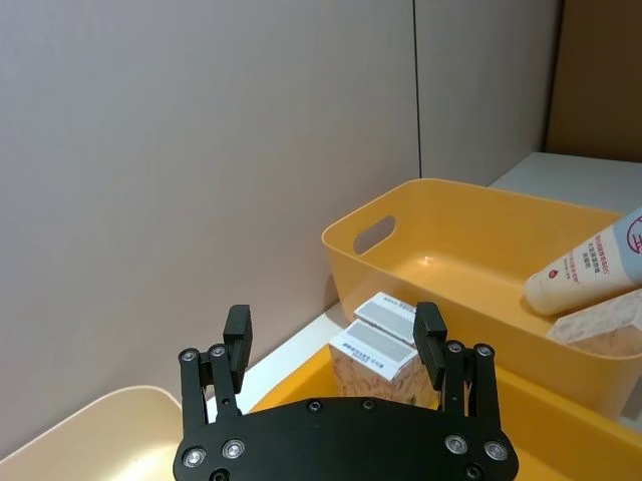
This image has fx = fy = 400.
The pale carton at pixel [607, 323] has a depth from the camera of 31.4 cm.
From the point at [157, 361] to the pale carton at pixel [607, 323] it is 38.7 cm.
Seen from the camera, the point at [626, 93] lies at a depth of 72.3 cm.
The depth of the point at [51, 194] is 27.1 cm.
